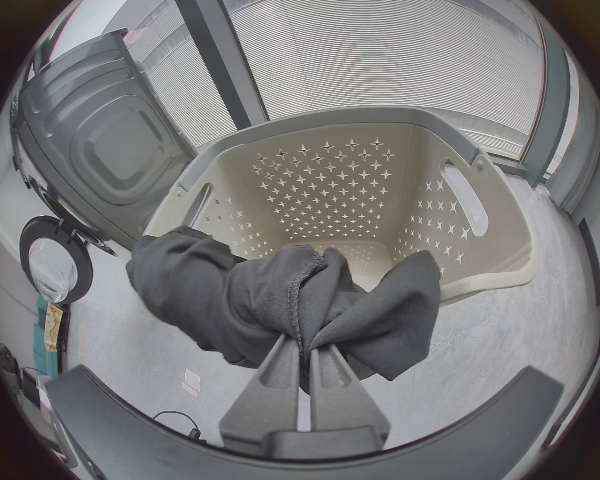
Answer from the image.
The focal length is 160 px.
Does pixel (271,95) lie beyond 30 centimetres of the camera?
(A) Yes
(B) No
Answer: (A) Yes
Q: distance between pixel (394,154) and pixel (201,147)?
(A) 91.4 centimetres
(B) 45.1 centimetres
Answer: (A) 91.4 centimetres
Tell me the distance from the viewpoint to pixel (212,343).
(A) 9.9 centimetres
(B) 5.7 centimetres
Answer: (A) 9.9 centimetres
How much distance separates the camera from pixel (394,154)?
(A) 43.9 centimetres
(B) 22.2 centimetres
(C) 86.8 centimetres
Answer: (B) 22.2 centimetres
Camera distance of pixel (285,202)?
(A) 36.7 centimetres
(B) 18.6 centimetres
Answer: (A) 36.7 centimetres
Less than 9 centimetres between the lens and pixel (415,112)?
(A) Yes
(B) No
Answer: (B) No
